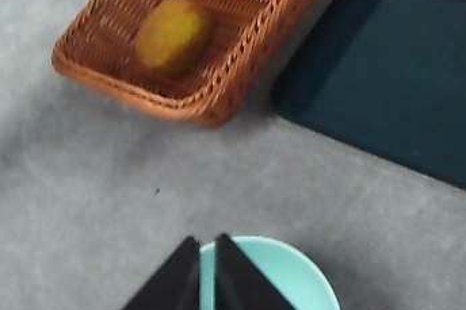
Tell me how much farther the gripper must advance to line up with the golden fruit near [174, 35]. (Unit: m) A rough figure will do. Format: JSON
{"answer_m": 0.38}
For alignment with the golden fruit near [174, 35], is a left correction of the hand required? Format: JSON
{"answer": true}
